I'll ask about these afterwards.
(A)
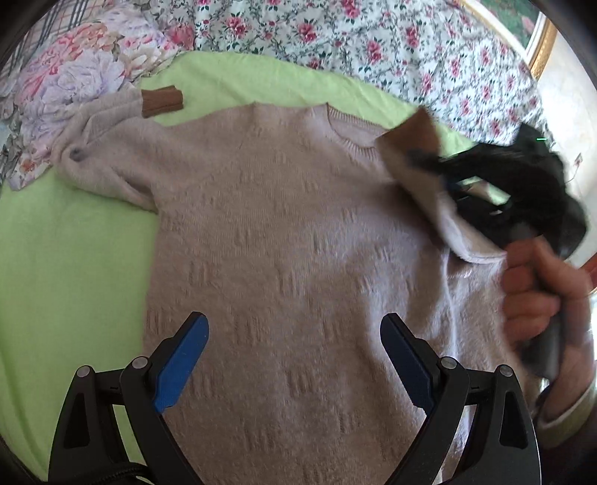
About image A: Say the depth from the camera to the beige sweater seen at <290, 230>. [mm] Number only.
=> 196
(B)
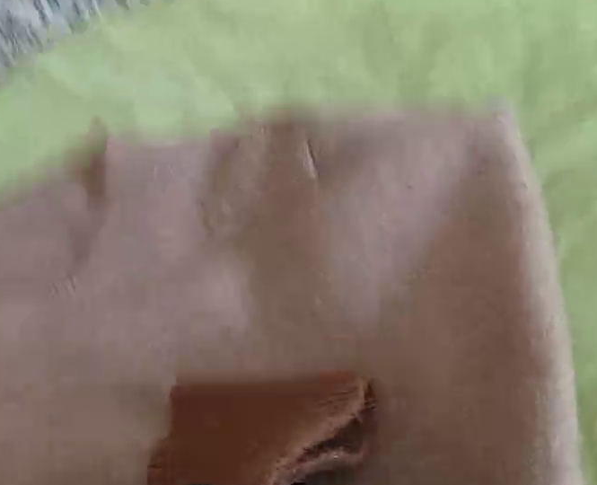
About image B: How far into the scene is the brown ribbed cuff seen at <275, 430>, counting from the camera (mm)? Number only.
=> 136
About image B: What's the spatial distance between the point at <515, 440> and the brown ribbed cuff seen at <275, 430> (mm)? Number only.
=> 61
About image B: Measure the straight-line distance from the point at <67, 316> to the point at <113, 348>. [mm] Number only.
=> 40
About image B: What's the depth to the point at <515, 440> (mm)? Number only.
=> 111
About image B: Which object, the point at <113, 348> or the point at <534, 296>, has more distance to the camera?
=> point at <113, 348>
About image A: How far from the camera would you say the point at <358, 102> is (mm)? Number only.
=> 362
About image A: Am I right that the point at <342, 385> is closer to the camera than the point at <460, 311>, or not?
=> yes
